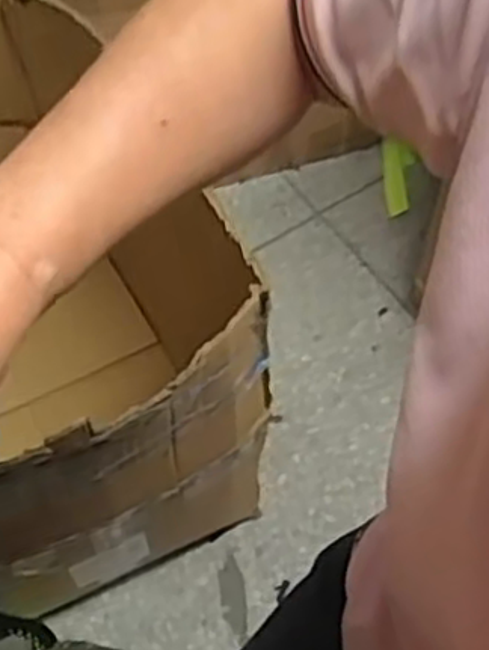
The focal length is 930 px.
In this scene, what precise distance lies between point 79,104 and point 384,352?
106.8 cm

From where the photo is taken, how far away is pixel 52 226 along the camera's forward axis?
394mm

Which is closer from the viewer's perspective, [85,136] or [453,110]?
[453,110]

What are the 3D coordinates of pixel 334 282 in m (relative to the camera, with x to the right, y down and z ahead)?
(0.139, -0.061, 1.510)

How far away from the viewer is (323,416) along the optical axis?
137.4 cm

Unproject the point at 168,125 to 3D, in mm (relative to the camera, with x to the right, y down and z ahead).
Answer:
(-33, -83, 416)

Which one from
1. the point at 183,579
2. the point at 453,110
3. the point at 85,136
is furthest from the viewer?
the point at 183,579

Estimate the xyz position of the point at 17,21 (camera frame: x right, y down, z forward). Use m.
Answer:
(-0.260, -0.338, 1.116)

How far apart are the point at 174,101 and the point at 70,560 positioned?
71.8cm

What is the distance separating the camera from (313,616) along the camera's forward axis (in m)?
0.60

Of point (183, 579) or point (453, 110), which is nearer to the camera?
point (453, 110)

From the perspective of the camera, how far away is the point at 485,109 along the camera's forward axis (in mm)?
311

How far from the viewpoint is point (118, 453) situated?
2.878 feet

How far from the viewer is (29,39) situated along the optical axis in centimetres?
112.9

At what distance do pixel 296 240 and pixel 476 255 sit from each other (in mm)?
1228

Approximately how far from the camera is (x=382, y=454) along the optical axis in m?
1.34

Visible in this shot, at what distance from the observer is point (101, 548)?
3.367 ft

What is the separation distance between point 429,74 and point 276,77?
103 millimetres

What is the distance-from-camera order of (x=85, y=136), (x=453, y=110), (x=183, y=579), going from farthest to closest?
(x=183, y=579), (x=85, y=136), (x=453, y=110)

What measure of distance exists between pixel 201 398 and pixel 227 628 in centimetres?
44.6

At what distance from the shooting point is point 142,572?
1.24m

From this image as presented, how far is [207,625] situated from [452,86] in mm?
1002
